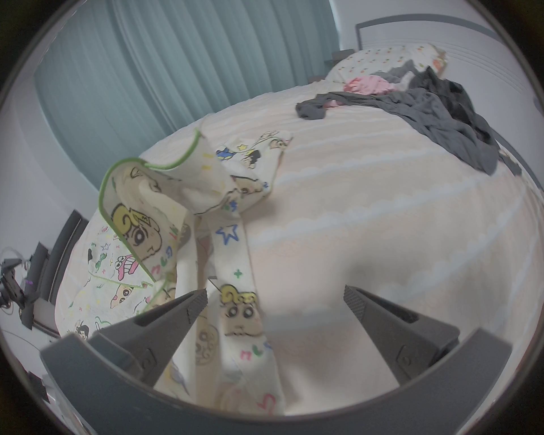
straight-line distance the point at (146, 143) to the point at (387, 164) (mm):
1876
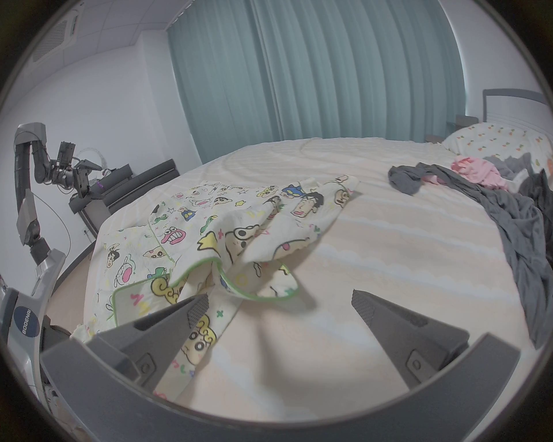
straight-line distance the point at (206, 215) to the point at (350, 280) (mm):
292
